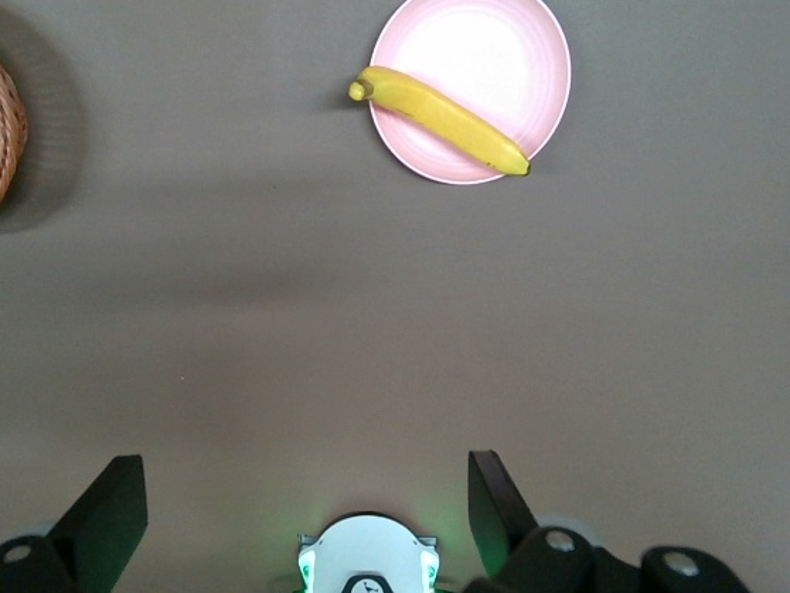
Query: the move, not forward, that aims the claw at the yellow banana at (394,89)?
Result: Right by 6.3 centimeters; up by 18.0 centimeters
